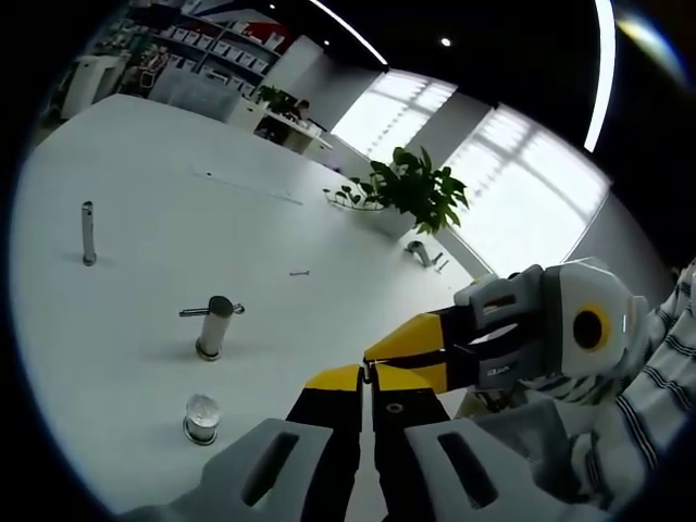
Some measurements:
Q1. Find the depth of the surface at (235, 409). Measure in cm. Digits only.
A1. 14

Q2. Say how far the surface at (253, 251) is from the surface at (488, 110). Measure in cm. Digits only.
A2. 312

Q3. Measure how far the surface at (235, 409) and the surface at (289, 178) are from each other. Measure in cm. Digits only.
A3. 65

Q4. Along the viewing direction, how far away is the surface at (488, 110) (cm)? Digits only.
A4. 206

